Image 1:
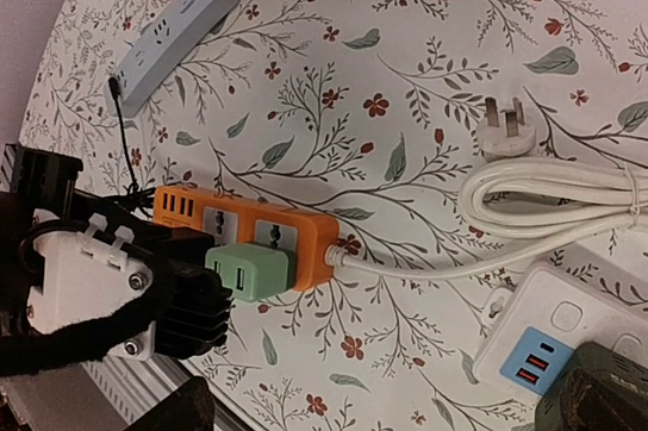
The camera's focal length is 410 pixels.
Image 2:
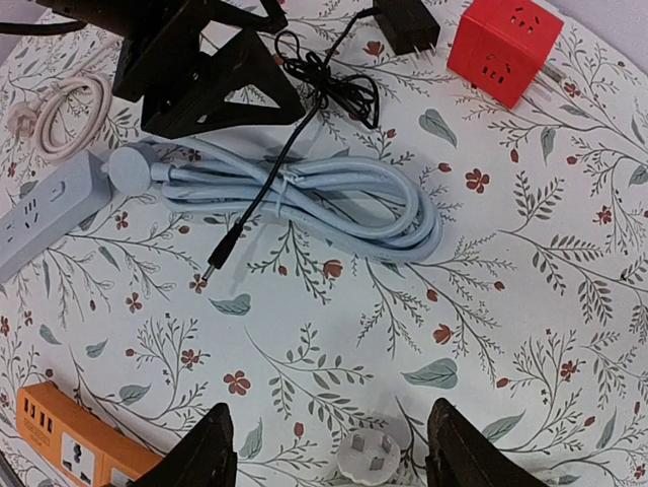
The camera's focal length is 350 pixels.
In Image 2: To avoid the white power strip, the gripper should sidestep right.
